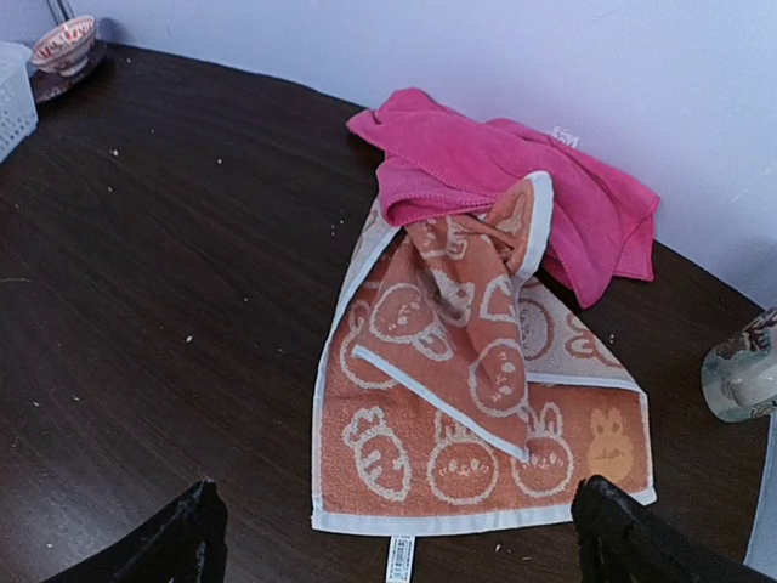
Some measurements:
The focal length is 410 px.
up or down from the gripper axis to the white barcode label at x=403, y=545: down
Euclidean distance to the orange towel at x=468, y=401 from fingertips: 5.7 in
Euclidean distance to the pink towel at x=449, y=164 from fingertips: 10.8 in
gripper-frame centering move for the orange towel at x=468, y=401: 1.6 in right, then 2.6 in down
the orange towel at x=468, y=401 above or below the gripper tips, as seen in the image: above
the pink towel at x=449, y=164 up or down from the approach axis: up
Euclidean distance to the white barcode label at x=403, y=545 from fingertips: 6.9 in
